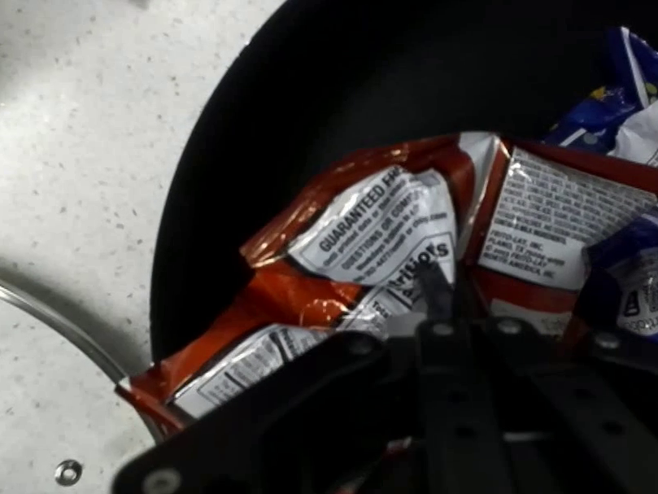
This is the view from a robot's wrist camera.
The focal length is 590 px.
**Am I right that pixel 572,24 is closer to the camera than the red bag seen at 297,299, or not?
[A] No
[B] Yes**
A

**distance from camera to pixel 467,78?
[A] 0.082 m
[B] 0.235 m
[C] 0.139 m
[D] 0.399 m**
B

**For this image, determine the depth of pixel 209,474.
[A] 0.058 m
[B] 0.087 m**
B

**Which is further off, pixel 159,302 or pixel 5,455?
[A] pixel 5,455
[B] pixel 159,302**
A

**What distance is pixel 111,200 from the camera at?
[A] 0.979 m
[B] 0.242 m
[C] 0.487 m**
B

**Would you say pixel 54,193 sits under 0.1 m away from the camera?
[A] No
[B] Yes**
A

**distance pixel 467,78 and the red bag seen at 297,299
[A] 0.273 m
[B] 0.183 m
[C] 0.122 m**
C

